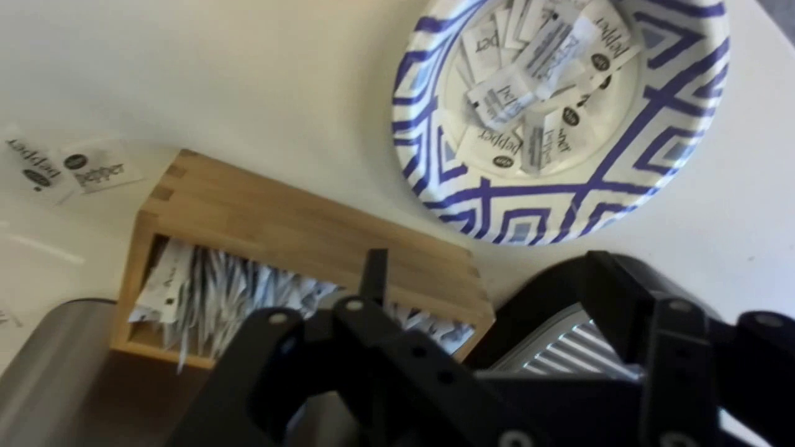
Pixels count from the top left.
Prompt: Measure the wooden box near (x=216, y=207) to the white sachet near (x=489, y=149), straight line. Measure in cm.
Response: 14.1 centimeters

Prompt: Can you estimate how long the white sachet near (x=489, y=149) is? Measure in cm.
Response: 3.5 centimeters

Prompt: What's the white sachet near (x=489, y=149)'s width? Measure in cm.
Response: 2.2 centimeters

